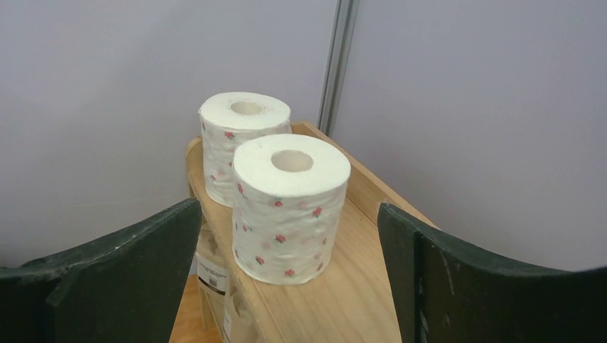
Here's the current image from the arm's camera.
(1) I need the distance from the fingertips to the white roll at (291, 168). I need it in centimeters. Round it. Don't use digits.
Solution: Fifteen centimetres
